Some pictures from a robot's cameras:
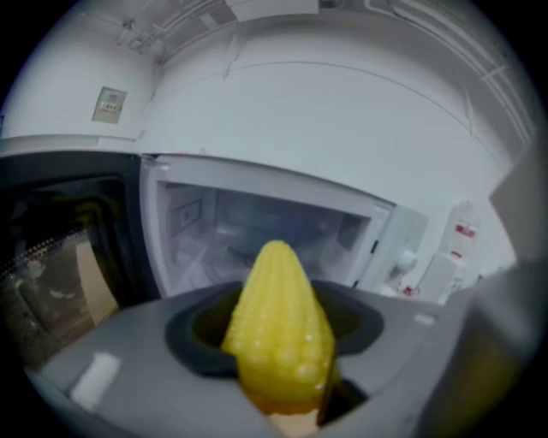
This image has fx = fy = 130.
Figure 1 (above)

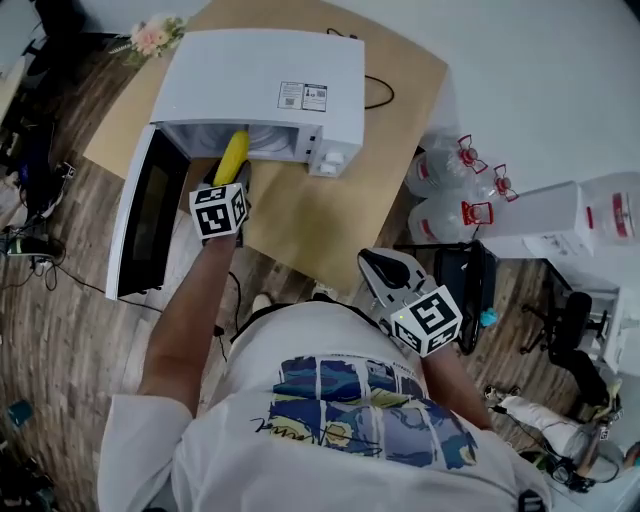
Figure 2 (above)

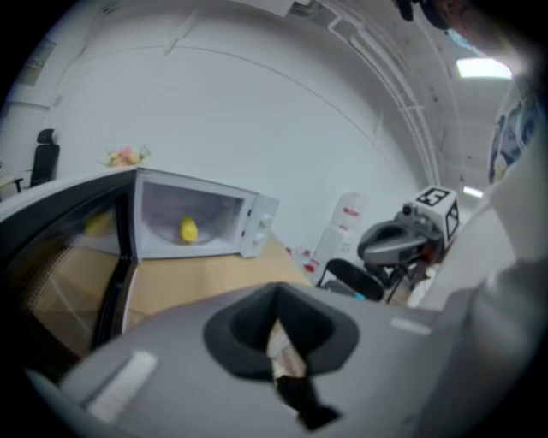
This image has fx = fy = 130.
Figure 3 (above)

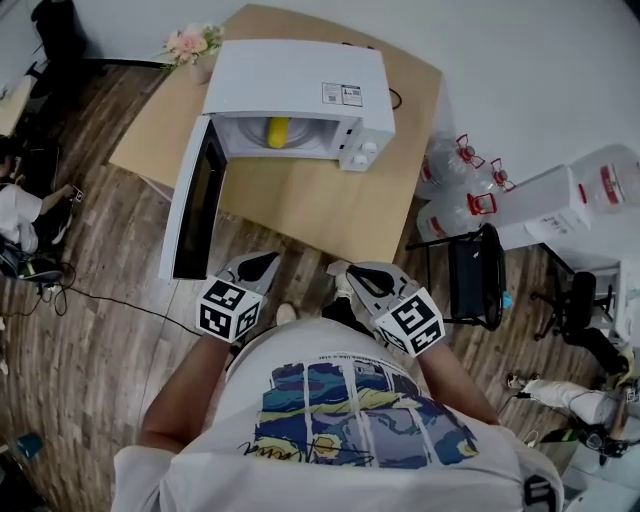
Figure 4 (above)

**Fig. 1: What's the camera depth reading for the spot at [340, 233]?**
about 222 mm

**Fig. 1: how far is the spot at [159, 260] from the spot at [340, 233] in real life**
about 290 mm

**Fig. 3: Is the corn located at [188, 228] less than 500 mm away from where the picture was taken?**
yep

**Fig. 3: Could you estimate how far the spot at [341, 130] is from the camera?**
about 1192 mm

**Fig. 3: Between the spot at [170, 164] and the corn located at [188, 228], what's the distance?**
about 940 mm

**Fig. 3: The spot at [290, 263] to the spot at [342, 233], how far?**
about 1029 mm

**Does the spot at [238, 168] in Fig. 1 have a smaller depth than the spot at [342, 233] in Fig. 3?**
yep

